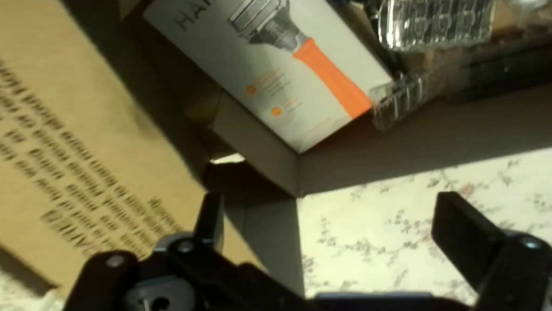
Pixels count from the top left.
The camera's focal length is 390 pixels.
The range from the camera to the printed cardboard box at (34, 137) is 14.4 cm.
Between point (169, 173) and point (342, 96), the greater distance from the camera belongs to point (342, 96).
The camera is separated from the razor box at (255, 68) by 33.3 cm.
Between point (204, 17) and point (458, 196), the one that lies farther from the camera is point (204, 17).
